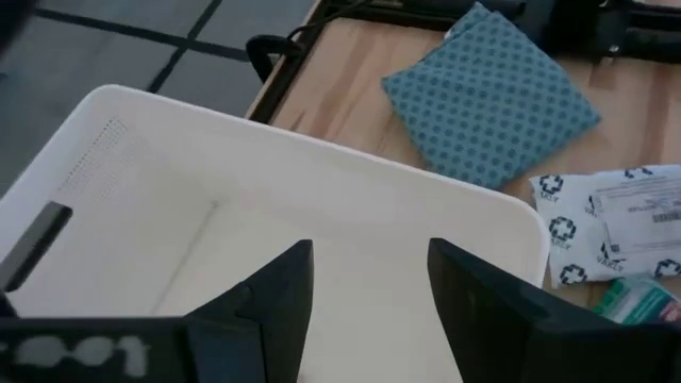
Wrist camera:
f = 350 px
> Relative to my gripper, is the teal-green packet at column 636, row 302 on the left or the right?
Looks like right.
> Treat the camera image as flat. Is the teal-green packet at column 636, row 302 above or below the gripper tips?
In the camera image, the teal-green packet at column 636, row 302 is below the gripper tips.
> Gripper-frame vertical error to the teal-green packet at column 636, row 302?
Move 13.6 centimetres down.
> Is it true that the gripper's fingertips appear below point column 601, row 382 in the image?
No.
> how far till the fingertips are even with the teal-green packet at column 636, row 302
Around 15.4 centimetres forward.
